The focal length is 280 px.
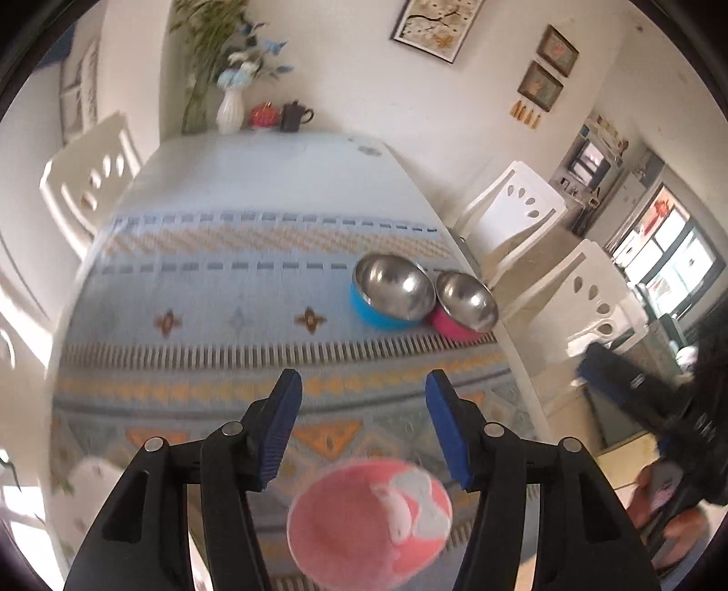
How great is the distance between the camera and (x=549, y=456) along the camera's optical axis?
65 mm

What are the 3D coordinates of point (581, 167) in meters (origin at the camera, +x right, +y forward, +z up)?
(3.078, 2.641, 1.900)

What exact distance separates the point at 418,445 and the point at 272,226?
398 mm

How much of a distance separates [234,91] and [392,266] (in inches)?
27.55

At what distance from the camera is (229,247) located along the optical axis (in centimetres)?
39.0

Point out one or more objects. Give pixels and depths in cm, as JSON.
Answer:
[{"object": "magenta bowl", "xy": [464, 305], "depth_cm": 40.7}, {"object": "pink bowl", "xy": [368, 522], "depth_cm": 21.8}, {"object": "small dark teapot", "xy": [293, 115], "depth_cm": 71.1}, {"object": "white vase", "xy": [230, 111], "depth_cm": 60.2}, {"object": "table", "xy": [273, 163], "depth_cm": 58.9}, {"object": "blue bowl", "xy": [391, 293], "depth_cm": 38.3}]

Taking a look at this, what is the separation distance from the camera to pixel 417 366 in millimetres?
357

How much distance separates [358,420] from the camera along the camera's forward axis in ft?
0.952

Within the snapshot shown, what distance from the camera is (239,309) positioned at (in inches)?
13.05

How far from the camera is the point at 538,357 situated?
0.749m

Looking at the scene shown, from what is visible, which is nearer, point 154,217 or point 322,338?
point 322,338

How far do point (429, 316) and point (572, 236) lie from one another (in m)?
4.665

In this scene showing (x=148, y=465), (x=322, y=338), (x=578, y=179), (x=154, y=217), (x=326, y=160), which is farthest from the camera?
(x=578, y=179)

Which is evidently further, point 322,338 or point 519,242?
point 519,242

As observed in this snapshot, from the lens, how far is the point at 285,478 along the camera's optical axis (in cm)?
22.9

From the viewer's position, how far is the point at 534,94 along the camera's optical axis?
0.759 metres

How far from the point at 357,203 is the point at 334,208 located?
0.062 meters

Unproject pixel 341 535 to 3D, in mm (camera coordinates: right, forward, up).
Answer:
(-19, 203, -227)
